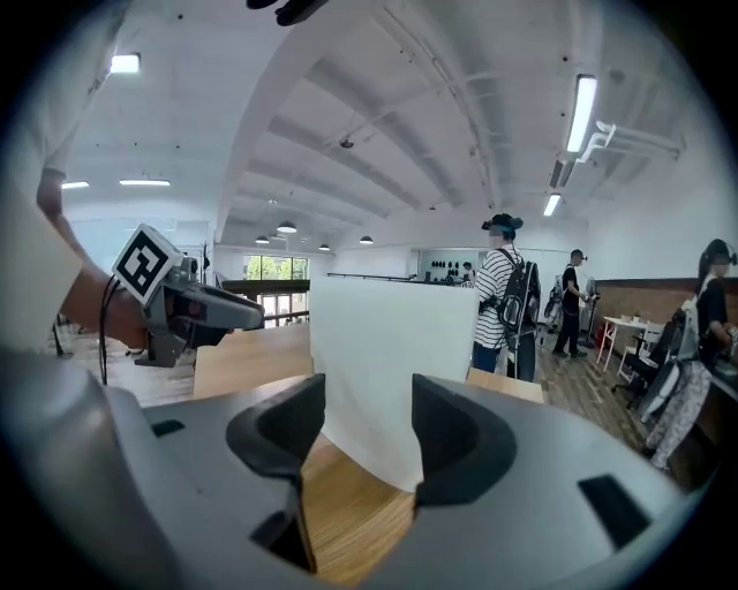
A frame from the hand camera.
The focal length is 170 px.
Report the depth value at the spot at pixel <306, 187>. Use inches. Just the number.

171.3

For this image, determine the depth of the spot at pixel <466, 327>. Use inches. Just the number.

5.9

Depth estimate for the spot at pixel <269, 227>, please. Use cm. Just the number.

592.3

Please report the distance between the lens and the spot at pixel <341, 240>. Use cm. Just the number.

649.7

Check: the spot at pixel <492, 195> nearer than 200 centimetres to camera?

no

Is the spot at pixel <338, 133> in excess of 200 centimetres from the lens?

yes

